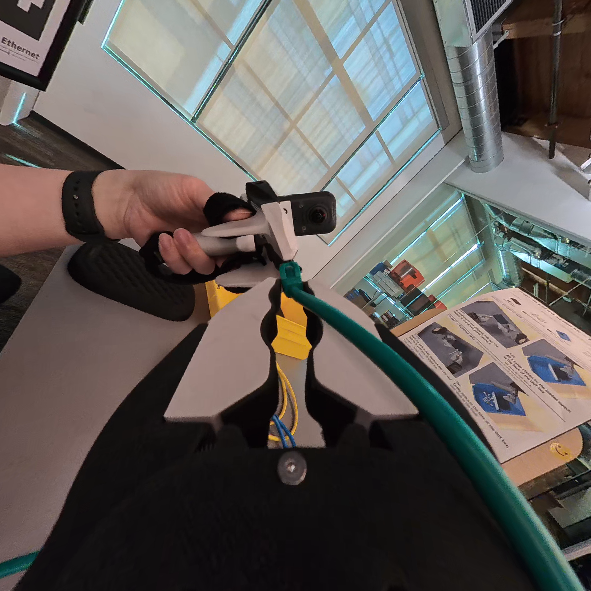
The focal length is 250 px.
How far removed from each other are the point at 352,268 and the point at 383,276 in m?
0.490

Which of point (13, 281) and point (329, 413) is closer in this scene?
point (329, 413)

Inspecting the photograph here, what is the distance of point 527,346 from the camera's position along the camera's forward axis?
1.666 feet

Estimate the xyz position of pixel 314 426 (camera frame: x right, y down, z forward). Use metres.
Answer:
(0.038, 0.256, 0.484)

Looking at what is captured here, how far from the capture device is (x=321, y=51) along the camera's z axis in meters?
2.334

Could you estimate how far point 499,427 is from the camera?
0.447 meters

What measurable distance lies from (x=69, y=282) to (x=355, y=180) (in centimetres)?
352.8

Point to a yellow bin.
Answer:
(291,332)

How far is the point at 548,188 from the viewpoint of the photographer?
8.164 ft

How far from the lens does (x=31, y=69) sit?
538 mm

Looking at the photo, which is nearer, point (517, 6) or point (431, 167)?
point (517, 6)

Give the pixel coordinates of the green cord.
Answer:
[400, 377]

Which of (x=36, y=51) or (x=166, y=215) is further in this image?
(x=36, y=51)

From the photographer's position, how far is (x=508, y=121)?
3.012 metres

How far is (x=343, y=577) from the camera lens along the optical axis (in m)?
0.038

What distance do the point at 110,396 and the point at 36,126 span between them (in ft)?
9.124

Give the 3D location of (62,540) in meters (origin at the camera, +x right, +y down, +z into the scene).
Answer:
(-0.041, 0.044, 0.044)

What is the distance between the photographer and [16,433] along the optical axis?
204mm

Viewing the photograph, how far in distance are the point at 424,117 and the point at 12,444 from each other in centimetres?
414.6

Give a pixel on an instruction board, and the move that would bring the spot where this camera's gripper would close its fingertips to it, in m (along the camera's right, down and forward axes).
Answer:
(495, 367), offset (0.405, 0.153, 0.354)
